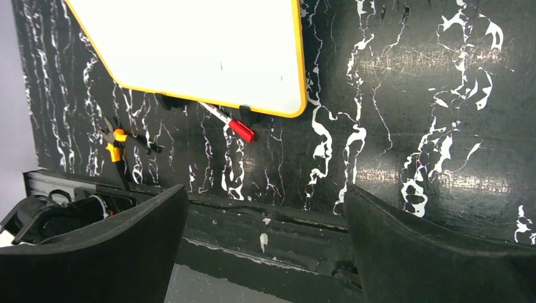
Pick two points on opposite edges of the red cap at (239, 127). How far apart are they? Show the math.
Real size: about 4.2 cm
Endpoints: (230, 120), (253, 138)
Size in the image = sqrt((253 - 230)^2 + (138 - 120)^2) = 29 px
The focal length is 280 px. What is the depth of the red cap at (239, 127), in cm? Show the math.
Distance from the camera = focal length * real size / size in the image = 280 * 4.2 / 29 = 40.6 cm
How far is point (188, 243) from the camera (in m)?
0.464
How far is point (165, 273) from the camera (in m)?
0.118
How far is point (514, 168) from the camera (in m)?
0.254
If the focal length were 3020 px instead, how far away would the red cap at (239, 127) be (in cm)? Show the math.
Distance from the camera = focal length * real size / size in the image = 3020 * 4.2 / 29 = 437.4 cm
